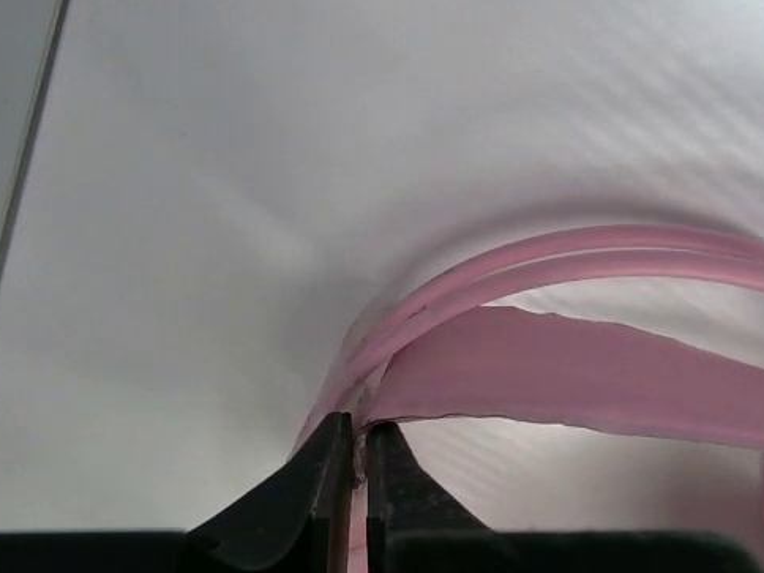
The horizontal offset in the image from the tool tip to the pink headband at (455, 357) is 2.3 cm right.
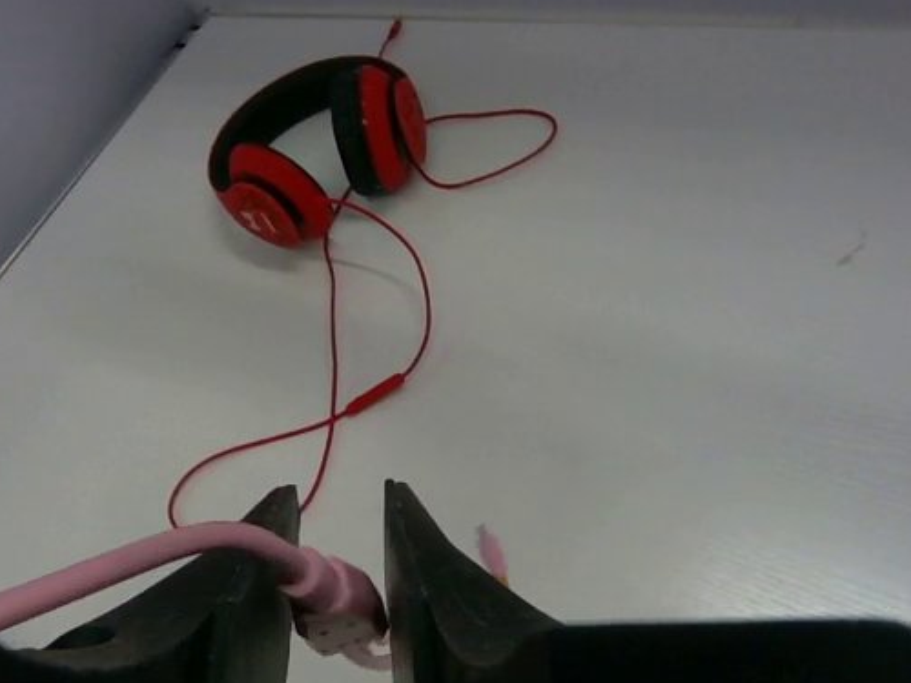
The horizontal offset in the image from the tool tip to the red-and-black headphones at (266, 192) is 6.0 cm left.
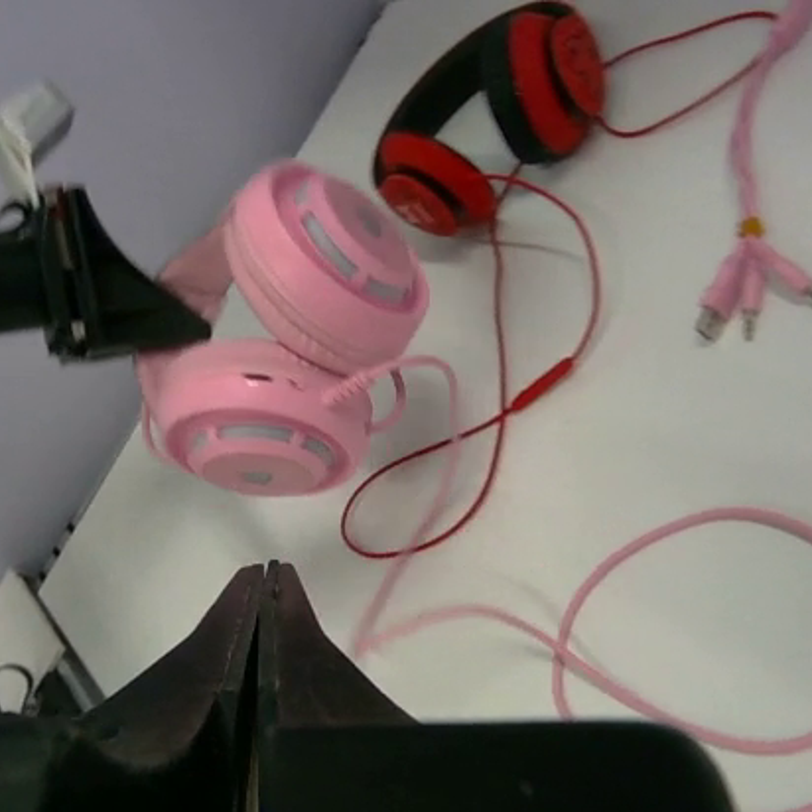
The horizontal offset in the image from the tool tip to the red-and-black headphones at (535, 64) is 14.7 cm right.
